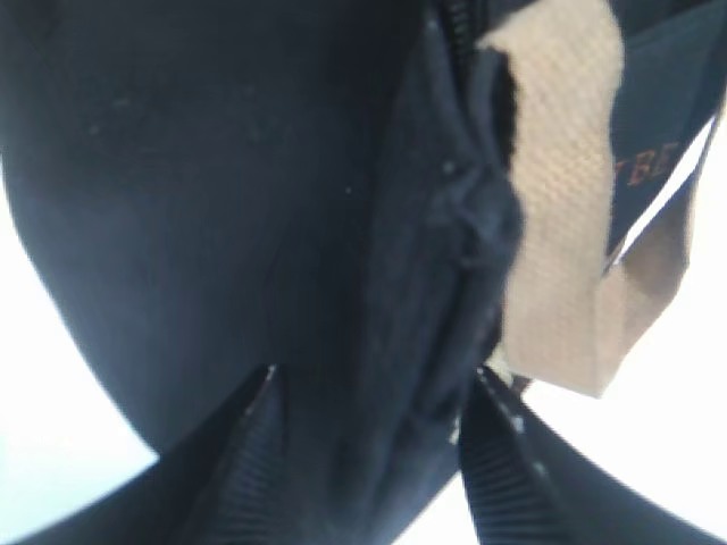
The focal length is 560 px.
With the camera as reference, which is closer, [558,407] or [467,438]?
[467,438]

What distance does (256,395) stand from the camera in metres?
0.100

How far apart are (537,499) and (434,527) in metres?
0.156

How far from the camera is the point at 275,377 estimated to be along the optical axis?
108 millimetres

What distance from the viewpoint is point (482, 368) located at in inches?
4.47

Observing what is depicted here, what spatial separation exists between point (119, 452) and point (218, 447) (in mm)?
150

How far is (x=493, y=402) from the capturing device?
0.321 feet

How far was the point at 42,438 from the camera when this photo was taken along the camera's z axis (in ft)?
0.677

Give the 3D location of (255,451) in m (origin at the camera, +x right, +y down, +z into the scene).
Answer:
(-0.018, 0.032, 0.091)

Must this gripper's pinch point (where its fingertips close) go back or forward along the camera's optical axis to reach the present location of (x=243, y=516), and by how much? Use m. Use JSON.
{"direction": "back", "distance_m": 0.035}

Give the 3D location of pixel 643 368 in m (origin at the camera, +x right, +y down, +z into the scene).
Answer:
(0.124, 0.050, 0.252)

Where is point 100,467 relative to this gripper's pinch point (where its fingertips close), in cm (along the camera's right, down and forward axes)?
(-9.9, 4.4, 8.5)

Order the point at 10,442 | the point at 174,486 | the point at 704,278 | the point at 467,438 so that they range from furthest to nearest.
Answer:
the point at 704,278, the point at 10,442, the point at 467,438, the point at 174,486

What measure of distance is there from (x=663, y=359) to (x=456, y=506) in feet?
0.389

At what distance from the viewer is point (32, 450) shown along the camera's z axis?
0.204m

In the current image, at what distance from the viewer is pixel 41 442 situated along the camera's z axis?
0.676ft

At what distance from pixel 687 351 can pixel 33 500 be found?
0.274m

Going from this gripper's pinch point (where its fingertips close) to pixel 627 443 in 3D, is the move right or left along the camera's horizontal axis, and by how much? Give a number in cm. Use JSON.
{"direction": "right", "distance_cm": 10.8}

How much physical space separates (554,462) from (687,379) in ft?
0.686

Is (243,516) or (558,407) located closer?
(243,516)

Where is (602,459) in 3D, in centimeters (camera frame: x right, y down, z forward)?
(9.8, 8.4, 23.3)

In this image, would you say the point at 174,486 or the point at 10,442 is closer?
the point at 174,486

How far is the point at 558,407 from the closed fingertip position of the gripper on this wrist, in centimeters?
14.6

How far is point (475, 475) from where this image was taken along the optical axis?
0.105m

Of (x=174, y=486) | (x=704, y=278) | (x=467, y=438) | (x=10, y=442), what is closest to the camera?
(x=174, y=486)

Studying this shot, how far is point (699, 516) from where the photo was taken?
227mm

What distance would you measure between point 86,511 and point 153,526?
0.035 feet
